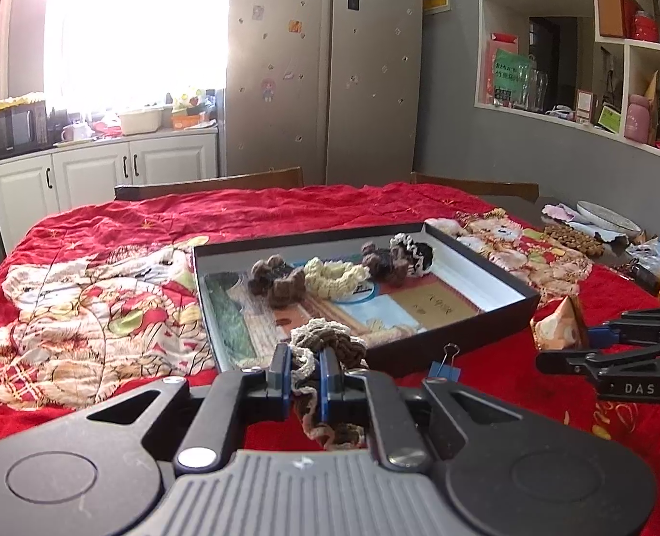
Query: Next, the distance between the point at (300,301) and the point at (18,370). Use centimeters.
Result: Roughly 28.9 cm
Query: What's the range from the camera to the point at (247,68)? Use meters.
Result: Roughly 1.273 m
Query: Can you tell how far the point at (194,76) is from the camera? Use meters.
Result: Roughly 1.857 m
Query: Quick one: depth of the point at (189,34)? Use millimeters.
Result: Roughly 1741 mm
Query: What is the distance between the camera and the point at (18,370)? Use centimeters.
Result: Roughly 22.1 cm
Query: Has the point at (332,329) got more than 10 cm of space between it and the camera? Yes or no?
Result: Yes
